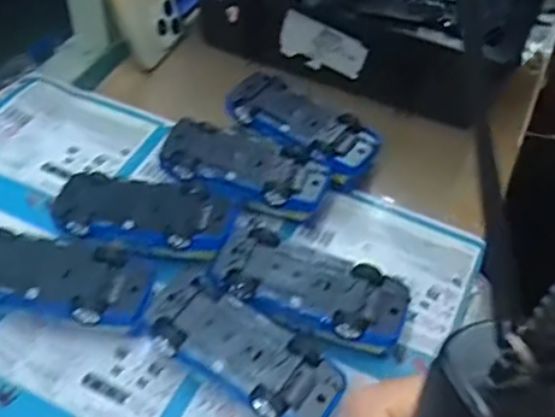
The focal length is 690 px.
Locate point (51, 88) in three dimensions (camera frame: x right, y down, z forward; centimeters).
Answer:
(-21.0, -11.1, 64.1)

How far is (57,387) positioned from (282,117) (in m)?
0.268

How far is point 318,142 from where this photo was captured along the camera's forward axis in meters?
0.549

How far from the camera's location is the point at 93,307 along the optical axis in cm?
43.9

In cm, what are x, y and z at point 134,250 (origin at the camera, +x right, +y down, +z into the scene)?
(-10.1, 2.9, 48.6)

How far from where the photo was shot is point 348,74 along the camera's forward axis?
2.087 feet

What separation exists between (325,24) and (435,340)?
0.293 meters

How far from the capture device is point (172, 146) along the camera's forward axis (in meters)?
0.534

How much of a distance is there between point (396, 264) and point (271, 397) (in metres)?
0.166

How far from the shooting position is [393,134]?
0.644 m

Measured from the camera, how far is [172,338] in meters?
0.424

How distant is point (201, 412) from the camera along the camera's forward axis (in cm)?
43.6

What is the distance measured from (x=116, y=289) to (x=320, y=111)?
0.231 metres

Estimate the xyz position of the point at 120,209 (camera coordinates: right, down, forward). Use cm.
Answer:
(-11.2, 0.0, 49.2)

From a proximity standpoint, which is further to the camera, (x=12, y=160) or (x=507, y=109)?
(x=507, y=109)

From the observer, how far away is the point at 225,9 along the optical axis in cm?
64.6

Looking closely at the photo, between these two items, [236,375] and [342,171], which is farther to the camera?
[342,171]

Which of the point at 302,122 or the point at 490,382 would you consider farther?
the point at 302,122

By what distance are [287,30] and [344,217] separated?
7.91 inches

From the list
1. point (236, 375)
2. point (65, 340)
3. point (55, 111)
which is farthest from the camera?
point (55, 111)

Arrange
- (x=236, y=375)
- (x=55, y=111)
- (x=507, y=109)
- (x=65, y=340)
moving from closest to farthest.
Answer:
1. (x=236, y=375)
2. (x=65, y=340)
3. (x=55, y=111)
4. (x=507, y=109)

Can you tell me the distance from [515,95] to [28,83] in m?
0.498

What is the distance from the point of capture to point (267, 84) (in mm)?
586
